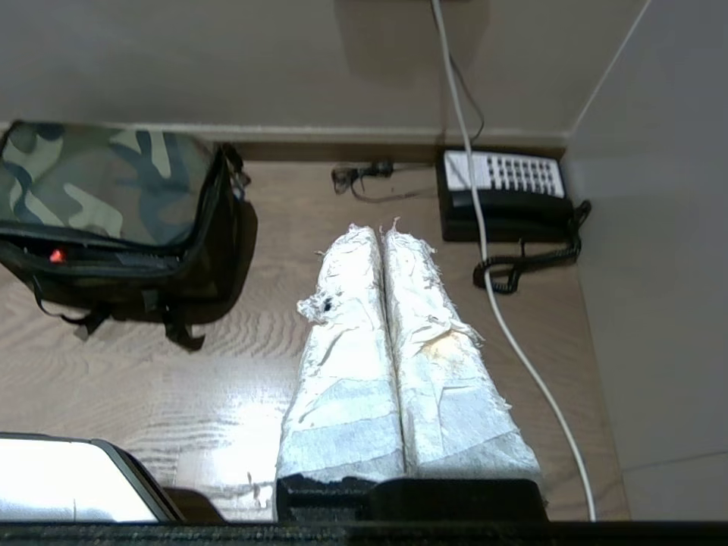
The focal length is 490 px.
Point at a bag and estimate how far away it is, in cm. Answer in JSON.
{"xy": [104, 207], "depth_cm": 64.5}
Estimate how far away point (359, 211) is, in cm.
85.4
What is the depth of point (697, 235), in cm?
53.0
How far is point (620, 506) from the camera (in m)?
0.660
